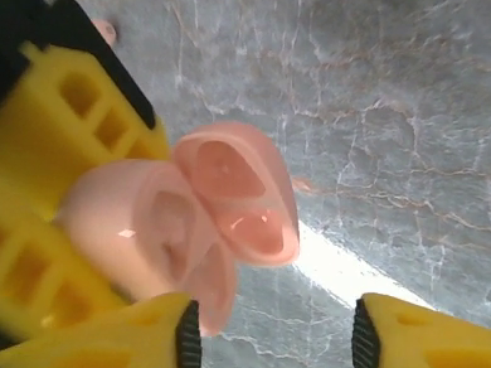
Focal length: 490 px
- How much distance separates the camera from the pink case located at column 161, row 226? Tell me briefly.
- Roughly 9.7 cm from the viewpoint.
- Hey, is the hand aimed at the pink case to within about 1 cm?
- no
